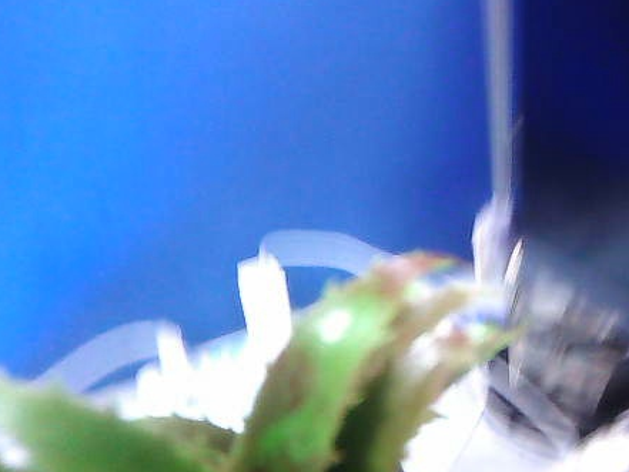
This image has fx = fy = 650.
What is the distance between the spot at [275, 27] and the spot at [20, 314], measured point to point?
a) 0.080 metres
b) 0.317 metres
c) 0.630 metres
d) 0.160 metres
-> b
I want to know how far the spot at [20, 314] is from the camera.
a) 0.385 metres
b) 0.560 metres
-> b
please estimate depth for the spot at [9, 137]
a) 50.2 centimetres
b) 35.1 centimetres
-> a
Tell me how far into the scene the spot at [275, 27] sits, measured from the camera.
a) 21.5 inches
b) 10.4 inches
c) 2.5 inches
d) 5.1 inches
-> a
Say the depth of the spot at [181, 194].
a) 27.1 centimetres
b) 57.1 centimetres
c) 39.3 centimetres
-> b
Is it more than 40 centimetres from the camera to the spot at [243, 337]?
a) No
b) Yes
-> b
